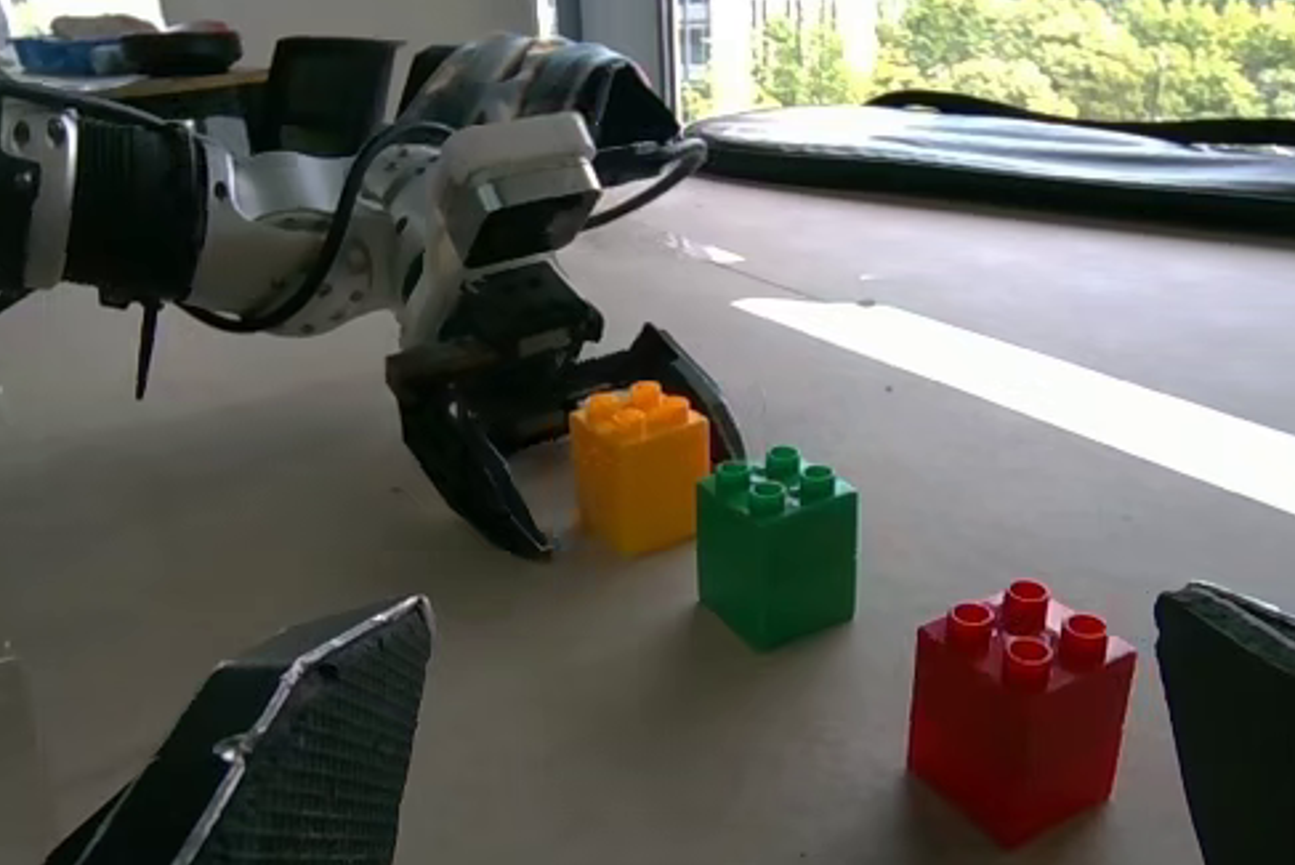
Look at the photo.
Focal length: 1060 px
Query: How wide is the green cube at <780, 522> from the gripper's point of view?
A. 6.9cm B. 4.2cm
Result: B
Query: Which is the closer of the two, the red cube at <1022, 682> or the yellow cube at <636, 443>?
A. the yellow cube B. the red cube
Result: B
Query: i need the depth for the green cube at <780, 522>
A. 50.3cm B. 26.0cm
Result: B
Query: how wide the yellow cube at <636, 443> is?
A. 2.7cm B. 4.0cm C. 5.8cm
Result: B
